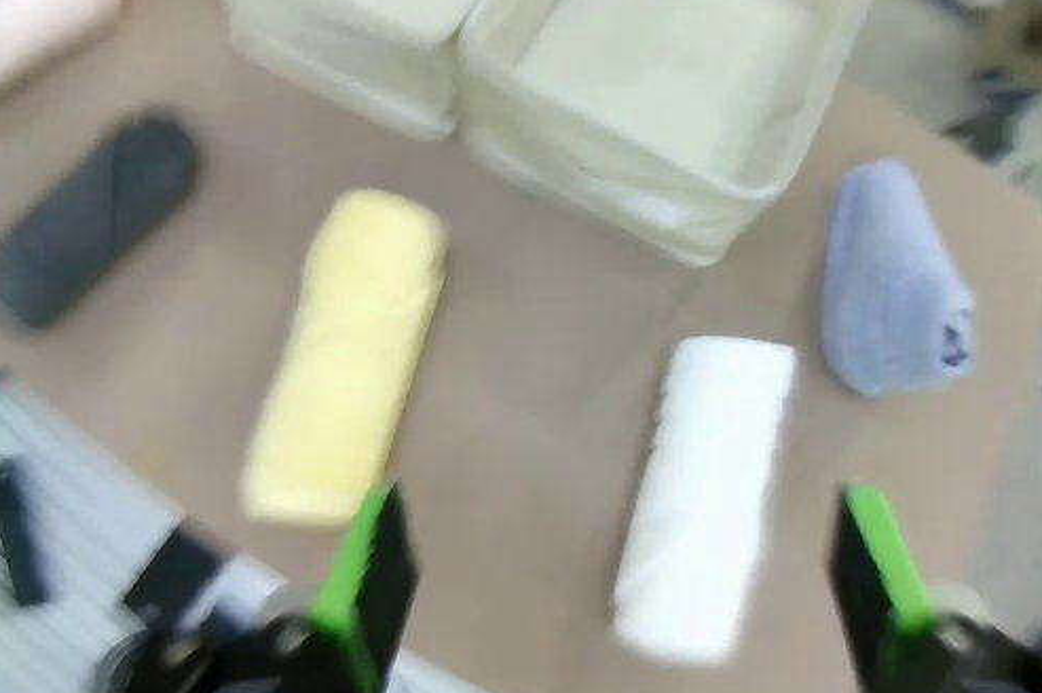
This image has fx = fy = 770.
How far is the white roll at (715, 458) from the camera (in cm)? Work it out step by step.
Actual span ≈ 21.8 cm
Opposite edges: (666, 660), (744, 341)
Apparent span = √((744 - 666)² + (660 - 341)²) = 328 px
Depth = focal length × actual span / apparent span = 770 × 21.8 / 328 = 51.2 cm
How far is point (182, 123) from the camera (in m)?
0.496
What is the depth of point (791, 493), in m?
0.562
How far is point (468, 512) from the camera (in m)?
0.524
